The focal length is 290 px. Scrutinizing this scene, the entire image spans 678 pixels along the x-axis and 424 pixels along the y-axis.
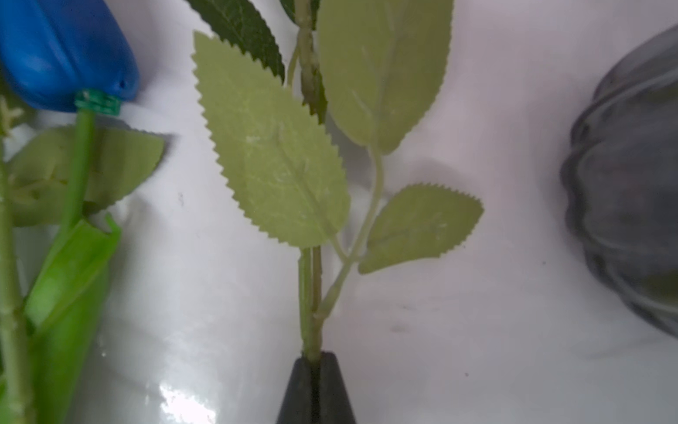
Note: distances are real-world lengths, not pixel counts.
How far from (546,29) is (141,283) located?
171 mm

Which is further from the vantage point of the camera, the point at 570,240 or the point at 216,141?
the point at 570,240

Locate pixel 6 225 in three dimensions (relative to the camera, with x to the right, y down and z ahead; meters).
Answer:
(-0.084, 0.003, 0.065)

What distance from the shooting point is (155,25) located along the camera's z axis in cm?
9.6

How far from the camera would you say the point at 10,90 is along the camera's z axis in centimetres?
7.2

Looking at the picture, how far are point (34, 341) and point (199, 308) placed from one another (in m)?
0.043

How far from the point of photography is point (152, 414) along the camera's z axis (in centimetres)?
9.4

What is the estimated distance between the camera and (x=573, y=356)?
11.6 centimetres

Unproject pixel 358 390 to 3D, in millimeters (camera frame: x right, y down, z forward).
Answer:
(6, 59, 105)

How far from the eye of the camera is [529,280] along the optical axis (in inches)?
4.51

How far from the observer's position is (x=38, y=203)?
0.272ft

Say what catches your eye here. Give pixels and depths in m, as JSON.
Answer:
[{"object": "blue bud", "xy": [55, 38], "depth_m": 0.069}]

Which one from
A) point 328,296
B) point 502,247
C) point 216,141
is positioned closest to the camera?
point 216,141

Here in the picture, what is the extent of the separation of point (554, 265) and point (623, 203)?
0.028 metres

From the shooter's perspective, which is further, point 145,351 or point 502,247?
point 502,247

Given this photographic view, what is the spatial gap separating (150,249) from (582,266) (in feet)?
0.510

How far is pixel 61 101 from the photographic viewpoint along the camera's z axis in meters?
0.077

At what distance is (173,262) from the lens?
0.313 ft
